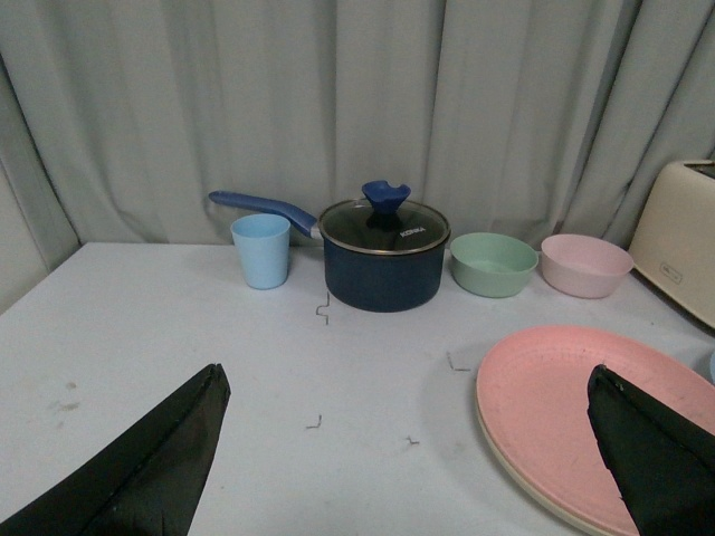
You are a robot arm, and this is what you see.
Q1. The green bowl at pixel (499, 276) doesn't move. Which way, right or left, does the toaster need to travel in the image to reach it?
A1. left

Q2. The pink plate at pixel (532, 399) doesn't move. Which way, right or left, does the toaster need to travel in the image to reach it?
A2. left

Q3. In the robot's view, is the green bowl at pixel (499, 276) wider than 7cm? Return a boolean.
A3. true

